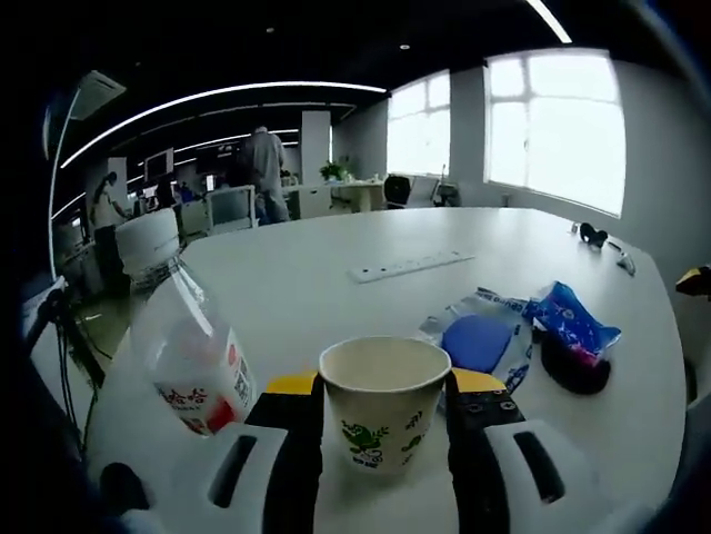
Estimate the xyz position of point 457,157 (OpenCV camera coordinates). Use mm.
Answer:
(1097, -1592, 2802)

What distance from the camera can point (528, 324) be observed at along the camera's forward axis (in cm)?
25.8

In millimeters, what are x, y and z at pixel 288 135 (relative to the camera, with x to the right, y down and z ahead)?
(-2259, -3532, 4926)

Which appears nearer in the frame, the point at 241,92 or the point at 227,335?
the point at 227,335

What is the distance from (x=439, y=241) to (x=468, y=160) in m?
2.68

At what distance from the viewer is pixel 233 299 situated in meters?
0.34

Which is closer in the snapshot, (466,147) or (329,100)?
(466,147)

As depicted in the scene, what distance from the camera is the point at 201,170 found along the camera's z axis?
2.23 metres

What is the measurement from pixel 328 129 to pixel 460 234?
218.65 inches

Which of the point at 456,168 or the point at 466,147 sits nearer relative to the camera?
the point at 466,147

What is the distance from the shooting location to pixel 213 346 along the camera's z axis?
82 mm

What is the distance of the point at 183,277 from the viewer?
0.254ft

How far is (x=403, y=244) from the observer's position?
590 millimetres

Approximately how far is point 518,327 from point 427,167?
3625 mm

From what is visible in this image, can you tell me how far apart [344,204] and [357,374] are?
514.4 cm

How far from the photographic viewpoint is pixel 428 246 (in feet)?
1.89

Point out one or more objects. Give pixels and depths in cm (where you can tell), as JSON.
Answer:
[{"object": "paper cup", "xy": [383, 417], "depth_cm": 9.5}, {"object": "white tabletop", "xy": [333, 312], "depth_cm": 31.6}, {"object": "clear plastic packet", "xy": [519, 346]}, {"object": "white power strip", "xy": [412, 267], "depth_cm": 45.3}, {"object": "clear plastic bottle", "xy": [183, 339]}, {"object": "blue printed pouch", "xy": [570, 318], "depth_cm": 22.2}]

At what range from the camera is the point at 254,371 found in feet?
0.69
